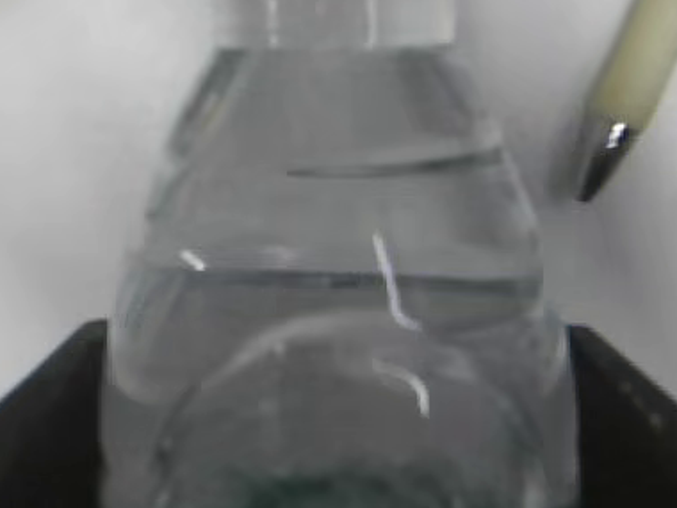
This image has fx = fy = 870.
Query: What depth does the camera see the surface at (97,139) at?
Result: 16.5 cm.
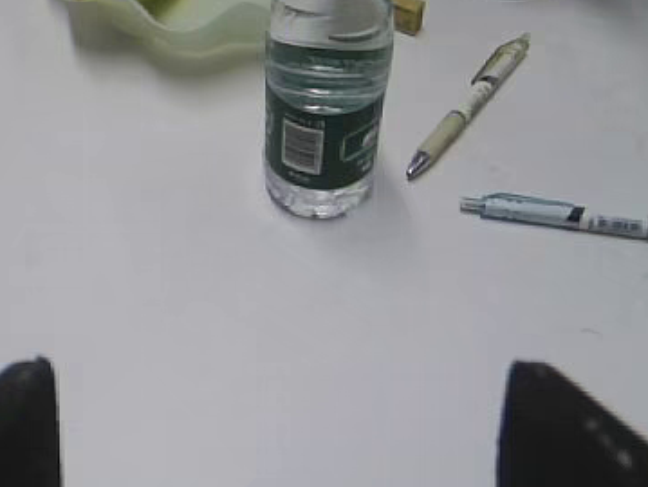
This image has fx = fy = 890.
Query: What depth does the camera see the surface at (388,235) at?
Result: 45.9 cm.
